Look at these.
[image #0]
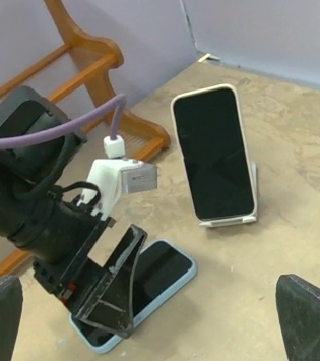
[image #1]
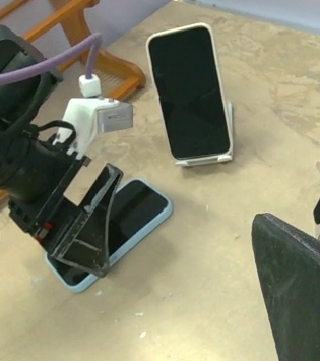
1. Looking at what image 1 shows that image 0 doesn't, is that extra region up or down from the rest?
Down.
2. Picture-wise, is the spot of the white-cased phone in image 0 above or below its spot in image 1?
Below.
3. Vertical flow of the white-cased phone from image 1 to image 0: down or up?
Down.
